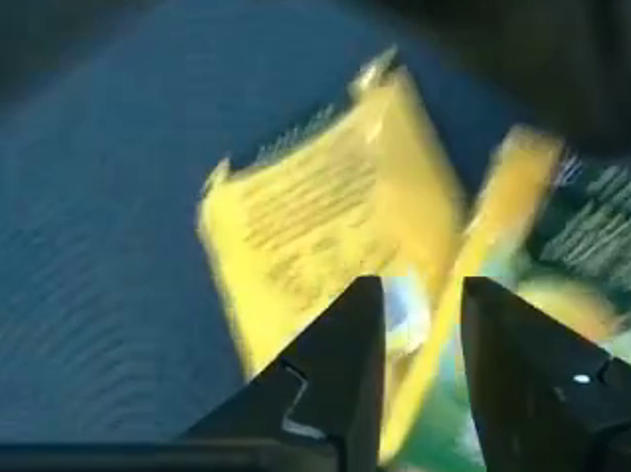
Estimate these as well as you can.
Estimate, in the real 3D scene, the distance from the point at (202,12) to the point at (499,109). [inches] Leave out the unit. 3.9
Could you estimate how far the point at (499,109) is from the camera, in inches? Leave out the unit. 5.7
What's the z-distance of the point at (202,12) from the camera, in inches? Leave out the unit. 7.7
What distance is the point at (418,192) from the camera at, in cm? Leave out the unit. 14.7
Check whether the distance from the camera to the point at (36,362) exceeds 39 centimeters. nope
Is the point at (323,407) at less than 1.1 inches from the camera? nope
